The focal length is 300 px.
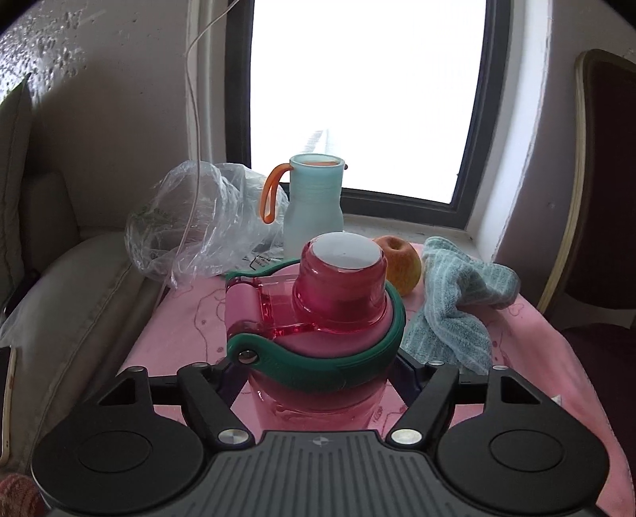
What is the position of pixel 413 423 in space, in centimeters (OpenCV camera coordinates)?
(2.3, 3.6, 6.5)

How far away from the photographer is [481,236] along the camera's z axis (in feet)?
1.63

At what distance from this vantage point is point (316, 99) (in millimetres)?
472

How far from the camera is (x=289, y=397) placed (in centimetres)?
10.3

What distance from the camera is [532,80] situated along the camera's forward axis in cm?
29.0

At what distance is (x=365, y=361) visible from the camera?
96 millimetres

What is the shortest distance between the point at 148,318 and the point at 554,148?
2.215ft

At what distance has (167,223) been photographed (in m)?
0.36

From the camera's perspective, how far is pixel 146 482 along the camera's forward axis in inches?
1.57

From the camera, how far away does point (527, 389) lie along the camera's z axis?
7.1 centimetres

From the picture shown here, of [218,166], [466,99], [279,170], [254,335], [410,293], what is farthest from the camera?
[466,99]

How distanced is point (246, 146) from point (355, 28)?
1.004 ft

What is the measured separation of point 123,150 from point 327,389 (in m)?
0.52

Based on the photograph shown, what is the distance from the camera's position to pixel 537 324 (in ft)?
1.09

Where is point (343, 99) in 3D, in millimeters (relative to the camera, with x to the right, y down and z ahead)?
(39, -329, 466)

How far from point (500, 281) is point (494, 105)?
1.075 ft

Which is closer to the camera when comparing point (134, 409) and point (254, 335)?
point (134, 409)

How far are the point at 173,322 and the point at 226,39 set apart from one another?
1.541ft

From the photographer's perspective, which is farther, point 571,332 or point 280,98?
point 280,98

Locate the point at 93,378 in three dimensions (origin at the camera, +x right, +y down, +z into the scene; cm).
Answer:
(-27.7, 12.0, 26.2)

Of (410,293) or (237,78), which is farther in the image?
(237,78)

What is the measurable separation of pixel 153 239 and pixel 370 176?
40.8 cm

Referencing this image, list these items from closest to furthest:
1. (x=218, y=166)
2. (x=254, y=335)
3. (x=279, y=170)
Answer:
(x=254, y=335) → (x=279, y=170) → (x=218, y=166)
